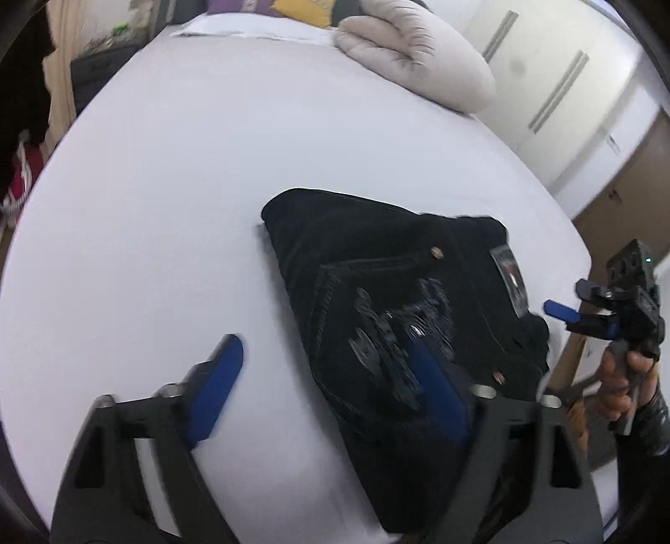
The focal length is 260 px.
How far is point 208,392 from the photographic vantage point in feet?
0.244

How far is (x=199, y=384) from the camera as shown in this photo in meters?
0.073

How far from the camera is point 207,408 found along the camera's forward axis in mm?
71

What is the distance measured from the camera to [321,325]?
0.426ft

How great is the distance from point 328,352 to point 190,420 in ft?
0.258

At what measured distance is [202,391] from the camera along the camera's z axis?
0.071 meters

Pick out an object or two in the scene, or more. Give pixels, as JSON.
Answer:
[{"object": "white bed", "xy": [210, 188]}, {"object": "beige pillow", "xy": [419, 55]}]

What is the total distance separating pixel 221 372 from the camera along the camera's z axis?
88 millimetres

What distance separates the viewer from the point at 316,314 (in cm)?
13.2

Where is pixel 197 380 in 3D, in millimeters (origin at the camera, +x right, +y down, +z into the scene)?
(-45, 37, 74)

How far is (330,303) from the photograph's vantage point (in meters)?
0.132

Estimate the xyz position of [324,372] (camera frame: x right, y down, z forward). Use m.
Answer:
(-0.003, 0.051, 0.124)
